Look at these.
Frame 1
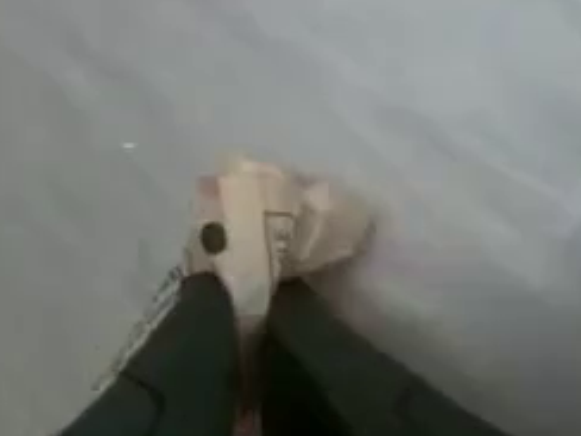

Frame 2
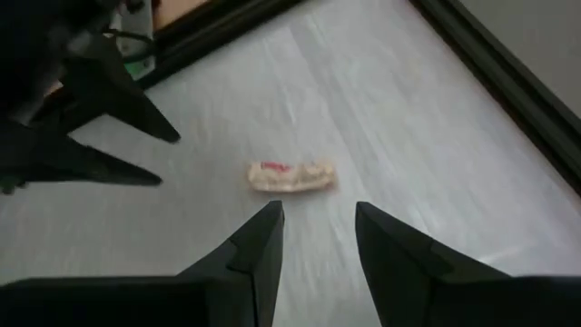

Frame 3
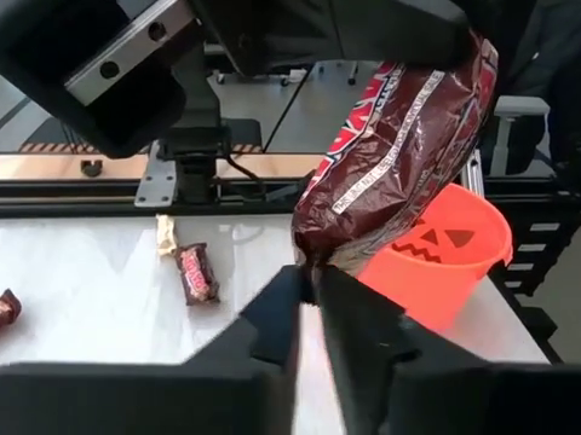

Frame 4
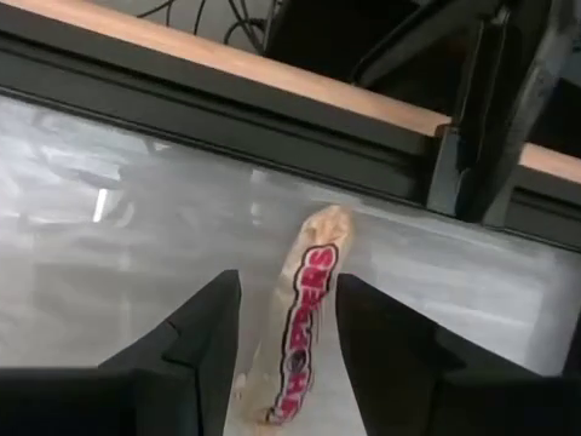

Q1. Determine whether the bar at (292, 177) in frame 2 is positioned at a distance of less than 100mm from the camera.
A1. No

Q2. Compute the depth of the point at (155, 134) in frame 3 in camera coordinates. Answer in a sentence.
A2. The z-distance from the camera to the point at (155, 134) in frame 3 is 149mm.

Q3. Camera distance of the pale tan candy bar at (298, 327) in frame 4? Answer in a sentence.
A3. Along the camera's viewing axis, the pale tan candy bar at (298, 327) in frame 4 is 125mm out.

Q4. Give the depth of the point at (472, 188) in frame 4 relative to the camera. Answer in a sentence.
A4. The range from the camera to the point at (472, 188) in frame 4 is 118mm.

